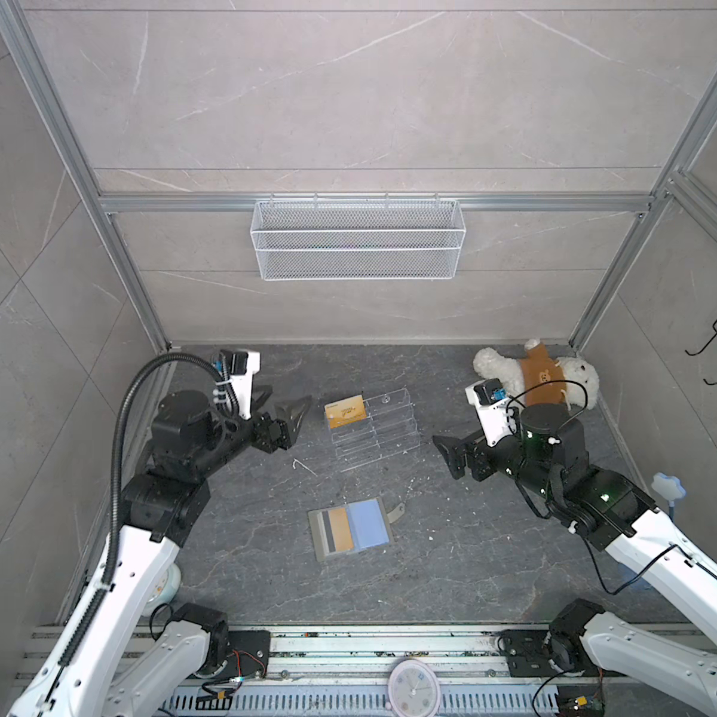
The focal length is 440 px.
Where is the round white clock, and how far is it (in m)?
(414, 686), 0.702 m
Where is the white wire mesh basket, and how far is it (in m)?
(308, 245), 0.900 m
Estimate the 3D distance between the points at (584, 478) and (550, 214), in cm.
68.6
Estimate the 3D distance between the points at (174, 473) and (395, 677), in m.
0.502
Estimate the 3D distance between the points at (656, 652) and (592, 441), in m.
0.561
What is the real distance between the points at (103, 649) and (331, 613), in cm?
47.3
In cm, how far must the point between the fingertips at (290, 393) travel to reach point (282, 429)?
9.9
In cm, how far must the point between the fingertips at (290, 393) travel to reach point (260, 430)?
10.7
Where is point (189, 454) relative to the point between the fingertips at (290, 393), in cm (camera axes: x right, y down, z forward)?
-9.3, 6.7, -17.6
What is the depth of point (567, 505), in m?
0.514
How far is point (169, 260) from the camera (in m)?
1.060
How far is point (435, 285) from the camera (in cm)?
113.3
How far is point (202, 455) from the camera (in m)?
0.540
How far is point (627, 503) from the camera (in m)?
0.499
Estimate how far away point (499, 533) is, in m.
0.890
